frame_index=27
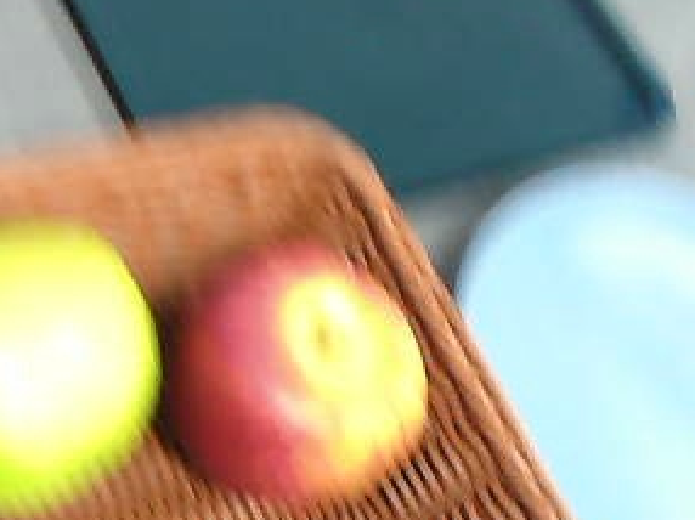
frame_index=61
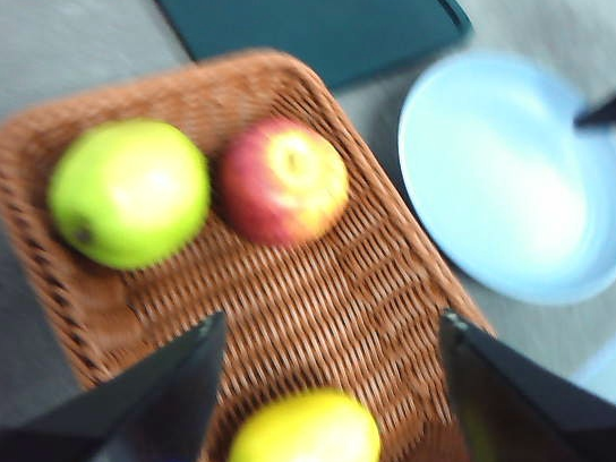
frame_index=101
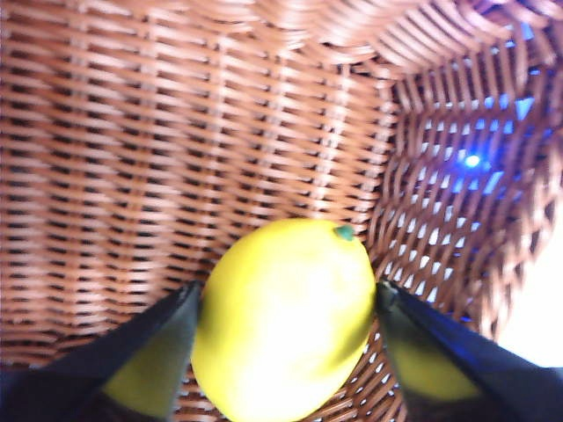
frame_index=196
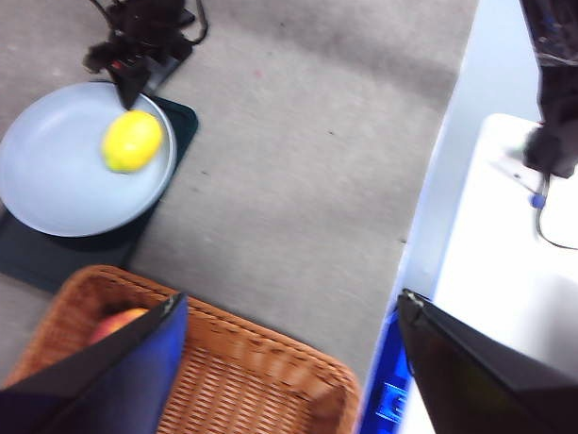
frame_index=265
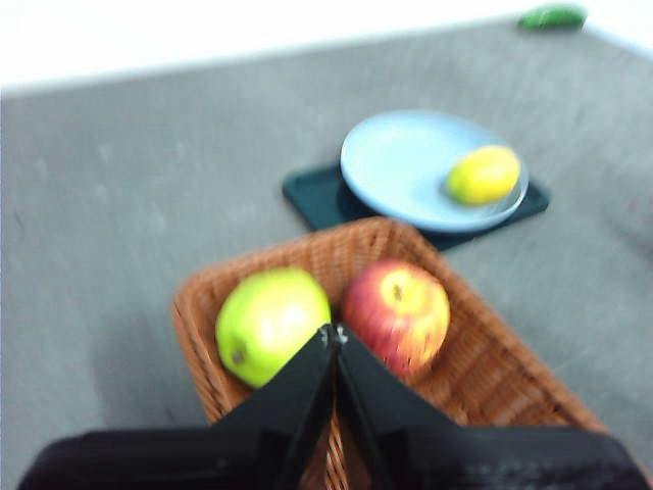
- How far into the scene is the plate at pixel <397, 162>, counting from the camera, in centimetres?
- 55.6 cm
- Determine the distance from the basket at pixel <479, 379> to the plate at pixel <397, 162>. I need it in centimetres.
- 30.8 cm
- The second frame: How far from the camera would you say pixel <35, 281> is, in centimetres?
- 24.3 cm
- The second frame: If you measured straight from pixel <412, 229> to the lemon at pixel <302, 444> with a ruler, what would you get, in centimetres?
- 13.5 cm
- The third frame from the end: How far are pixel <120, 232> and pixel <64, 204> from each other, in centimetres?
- 2.1 cm
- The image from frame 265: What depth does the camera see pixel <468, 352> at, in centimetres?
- 32.3 cm
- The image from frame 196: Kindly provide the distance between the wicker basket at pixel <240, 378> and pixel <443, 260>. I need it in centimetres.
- 43.1 cm
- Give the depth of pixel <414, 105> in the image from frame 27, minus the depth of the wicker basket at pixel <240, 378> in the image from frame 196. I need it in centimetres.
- 40.5 cm
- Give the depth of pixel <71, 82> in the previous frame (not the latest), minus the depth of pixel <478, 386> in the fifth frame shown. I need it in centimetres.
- 26.0 cm
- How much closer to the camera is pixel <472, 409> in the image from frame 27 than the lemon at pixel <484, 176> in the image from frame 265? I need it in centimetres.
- 12.6 cm
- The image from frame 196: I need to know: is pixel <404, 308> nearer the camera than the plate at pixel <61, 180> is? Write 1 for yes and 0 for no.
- 1
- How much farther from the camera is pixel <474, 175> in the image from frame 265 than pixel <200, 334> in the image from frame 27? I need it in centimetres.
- 15.9 cm
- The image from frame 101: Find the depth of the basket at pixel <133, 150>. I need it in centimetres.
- 13.9 cm
